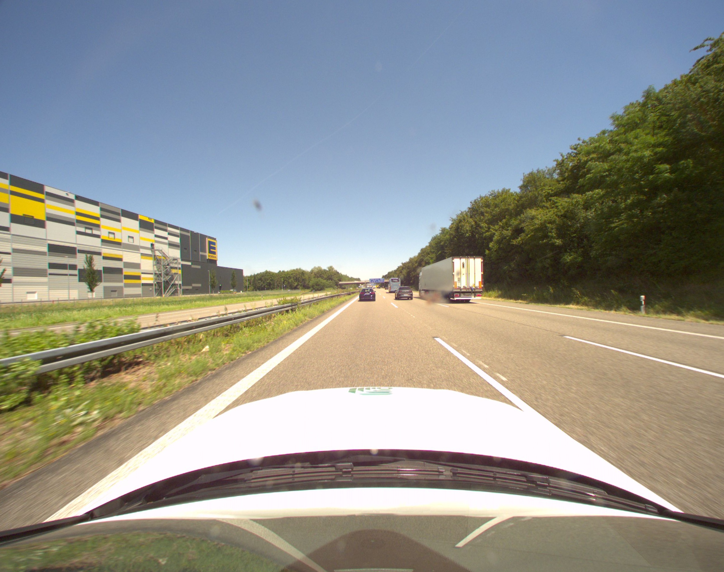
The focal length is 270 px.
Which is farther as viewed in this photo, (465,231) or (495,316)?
(465,231)

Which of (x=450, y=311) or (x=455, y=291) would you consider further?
(x=455, y=291)

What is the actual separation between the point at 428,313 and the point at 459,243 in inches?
1557

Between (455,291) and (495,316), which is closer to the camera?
(495,316)

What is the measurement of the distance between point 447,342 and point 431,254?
74911mm

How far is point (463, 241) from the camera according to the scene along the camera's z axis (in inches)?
1837

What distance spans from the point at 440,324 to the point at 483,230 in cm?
3677

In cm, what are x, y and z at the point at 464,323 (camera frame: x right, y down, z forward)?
(386, 155, 1076)

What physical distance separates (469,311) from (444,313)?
190 centimetres

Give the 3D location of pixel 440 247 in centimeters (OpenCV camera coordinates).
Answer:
(1756, -889, 6514)

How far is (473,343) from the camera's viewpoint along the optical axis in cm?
710

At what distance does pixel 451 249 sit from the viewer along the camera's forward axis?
184ft

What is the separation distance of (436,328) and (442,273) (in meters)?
17.3

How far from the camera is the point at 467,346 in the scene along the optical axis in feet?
22.1

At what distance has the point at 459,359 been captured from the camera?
18.4 ft

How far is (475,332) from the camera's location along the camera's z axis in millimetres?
8816

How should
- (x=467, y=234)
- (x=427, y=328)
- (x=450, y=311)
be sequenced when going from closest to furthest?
(x=427, y=328), (x=450, y=311), (x=467, y=234)

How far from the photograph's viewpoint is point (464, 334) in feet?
28.0

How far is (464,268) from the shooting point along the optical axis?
22.0 m

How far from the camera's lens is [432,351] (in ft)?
20.8

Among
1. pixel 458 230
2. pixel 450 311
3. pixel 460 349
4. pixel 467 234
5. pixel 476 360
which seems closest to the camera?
pixel 476 360

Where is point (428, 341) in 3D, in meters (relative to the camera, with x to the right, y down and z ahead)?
(1.68, 1.55, 7.41)

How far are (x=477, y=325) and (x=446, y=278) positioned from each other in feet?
49.2
